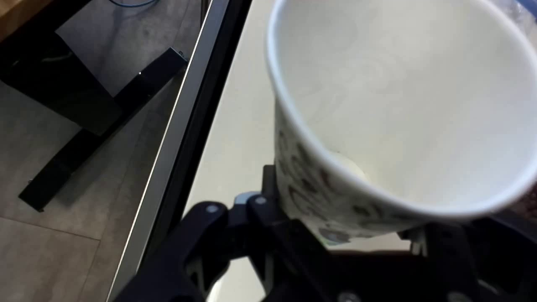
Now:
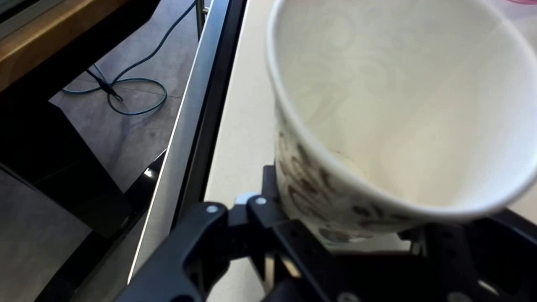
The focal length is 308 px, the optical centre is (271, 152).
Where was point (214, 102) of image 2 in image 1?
[204, 104]
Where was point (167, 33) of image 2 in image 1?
out of view
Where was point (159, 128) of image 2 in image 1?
[153, 26]
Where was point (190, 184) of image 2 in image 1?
[176, 175]
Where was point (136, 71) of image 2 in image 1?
out of view
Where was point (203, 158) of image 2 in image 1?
[189, 155]
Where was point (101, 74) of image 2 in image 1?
out of view
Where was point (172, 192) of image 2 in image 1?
[162, 180]
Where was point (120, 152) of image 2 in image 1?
[112, 46]
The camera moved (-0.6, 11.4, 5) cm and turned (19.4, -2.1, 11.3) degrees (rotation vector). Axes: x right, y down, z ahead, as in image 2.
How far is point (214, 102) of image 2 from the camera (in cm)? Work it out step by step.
Same point in image 1: (204, 104)
Lens distortion: small
Without the rotation = (204, 104) rotated by (-19.4, 2.1, -11.3) degrees = (217, 222)
Parallax in y = 222 - 102 = 120 px
Pixels from centre = 222 - 152 = 70 px
Depth = (focal length * move down - pixels from centre * move ahead) / parallax = (308 * 11.4 - 70 * 5) / 120 = (3511.2 - 350) / 120 = 3161.2 / 120 = 26.3 cm
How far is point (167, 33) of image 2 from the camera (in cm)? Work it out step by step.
Same point in image 1: out of view, so can't triangulate
Depth by eye: about 132.5 cm
